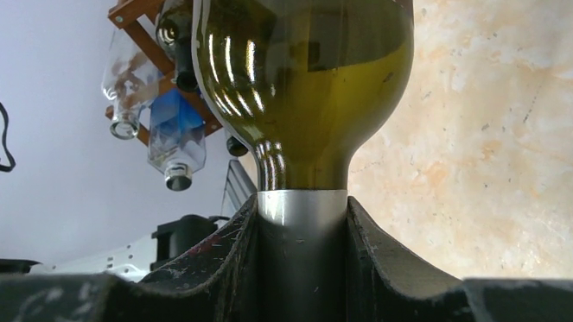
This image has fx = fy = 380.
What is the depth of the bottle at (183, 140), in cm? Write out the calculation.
Physical size ~ 7.7 cm
Edges: (149, 140), (204, 140)
Size in pixels = 204 - 149 = 55 px
Distance = focal length * physical size / size in pixels = 380 * 7.7 / 55 = 53.2 cm
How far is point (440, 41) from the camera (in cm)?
27.6
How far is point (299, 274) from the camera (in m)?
0.102
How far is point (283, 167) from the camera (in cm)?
10.8
